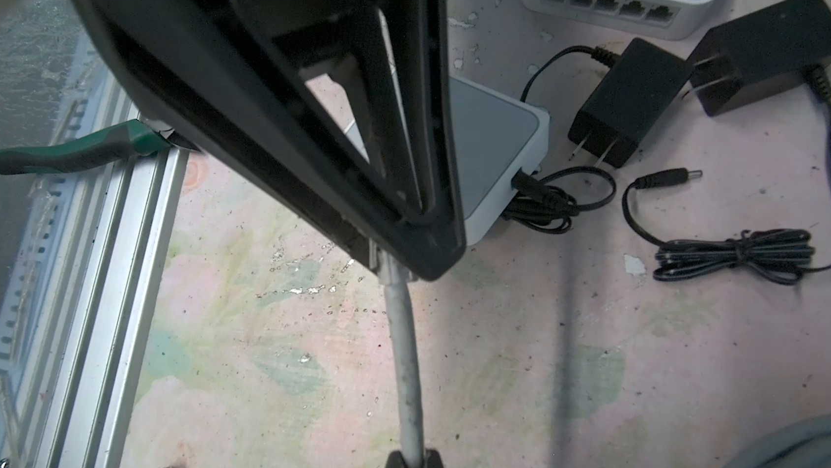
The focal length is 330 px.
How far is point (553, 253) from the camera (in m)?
0.190
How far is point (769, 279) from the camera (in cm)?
16.6
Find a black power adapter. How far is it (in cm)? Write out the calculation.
Pixel: (638, 88)
Edge pixels: (601, 81), (655, 121)
Apparent span = sqrt((655 - 601)^2 + (121 - 81)^2) = 67 px
Actual span ≈ 3.4 cm
Depth = focal length * actual span / apparent span = 330 * 3.4 / 67 = 16.7 cm
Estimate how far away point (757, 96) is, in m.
0.176
